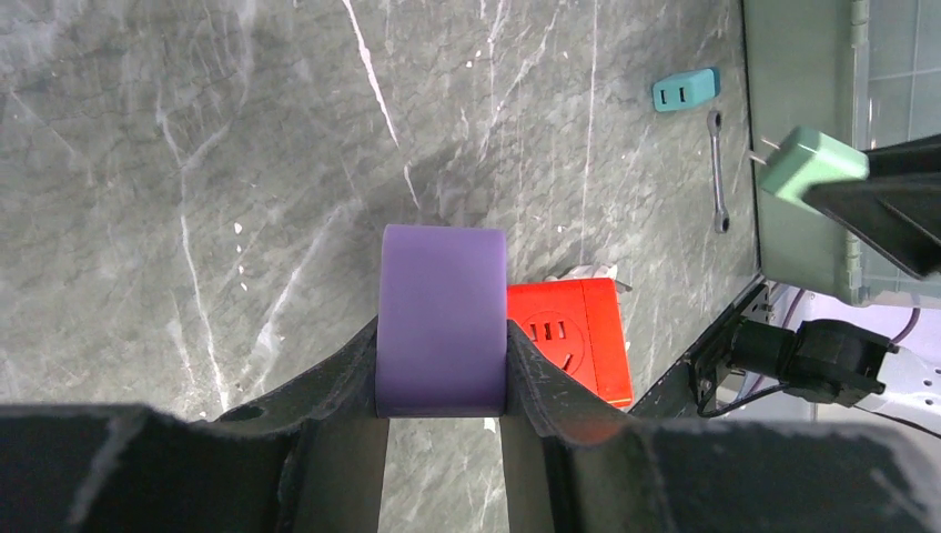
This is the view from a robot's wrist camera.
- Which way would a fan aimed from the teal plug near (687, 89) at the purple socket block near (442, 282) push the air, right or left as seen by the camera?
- left
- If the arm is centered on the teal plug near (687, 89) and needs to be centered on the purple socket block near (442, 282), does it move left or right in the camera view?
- left
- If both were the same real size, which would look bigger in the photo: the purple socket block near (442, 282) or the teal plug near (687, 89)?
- the purple socket block
